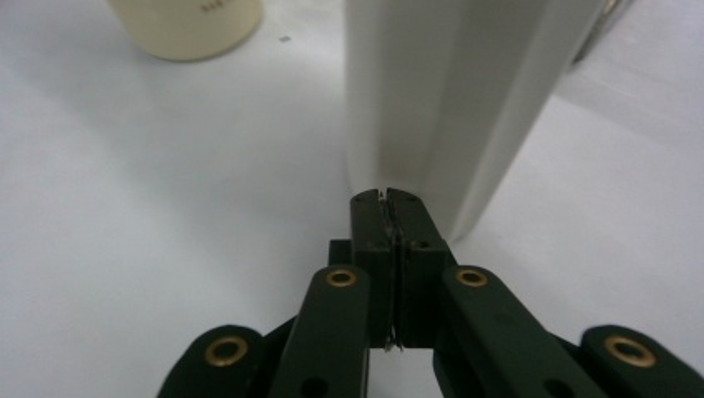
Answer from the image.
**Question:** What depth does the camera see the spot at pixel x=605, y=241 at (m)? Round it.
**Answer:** About 0.14 m

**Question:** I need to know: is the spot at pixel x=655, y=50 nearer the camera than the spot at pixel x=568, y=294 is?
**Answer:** No

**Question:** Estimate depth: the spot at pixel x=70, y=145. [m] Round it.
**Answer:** About 0.17 m

